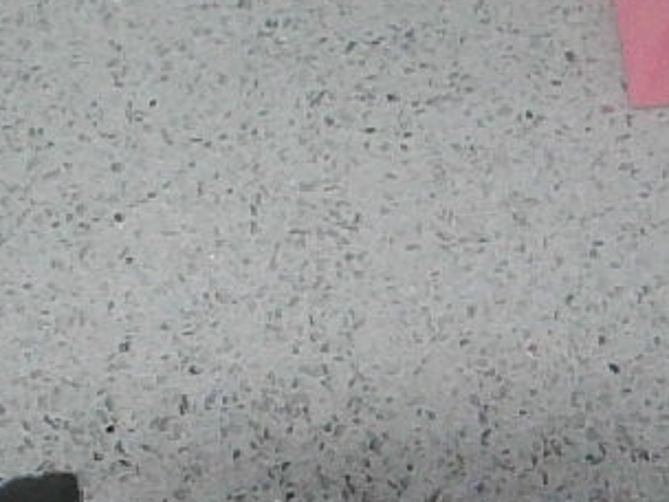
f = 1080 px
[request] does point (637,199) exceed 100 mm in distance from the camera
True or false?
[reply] true
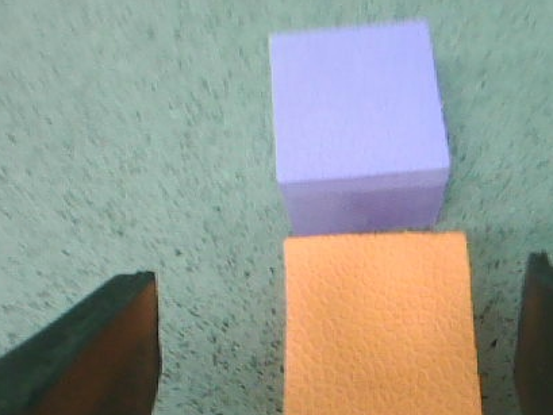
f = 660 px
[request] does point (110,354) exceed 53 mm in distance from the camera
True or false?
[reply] true
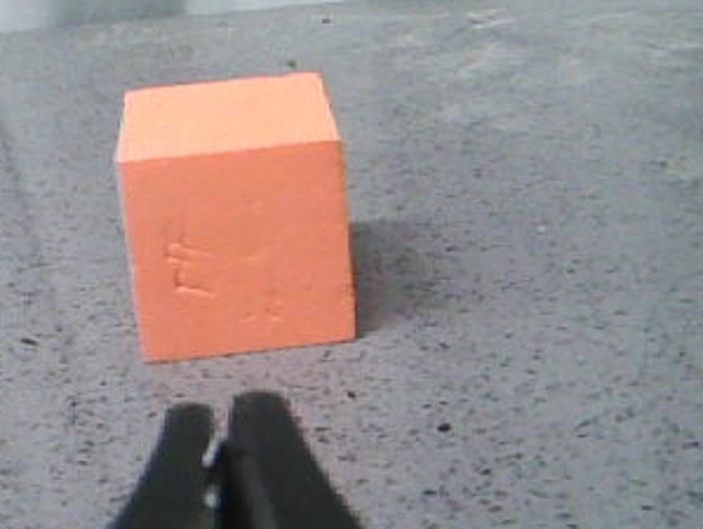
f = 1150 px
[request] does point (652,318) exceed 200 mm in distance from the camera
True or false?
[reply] true
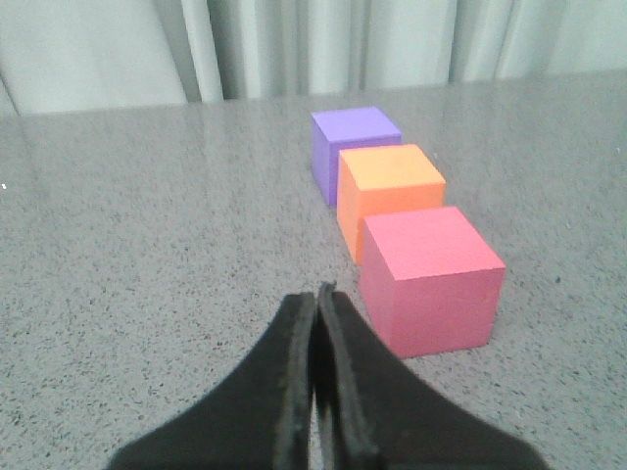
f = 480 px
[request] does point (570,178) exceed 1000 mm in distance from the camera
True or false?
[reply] false
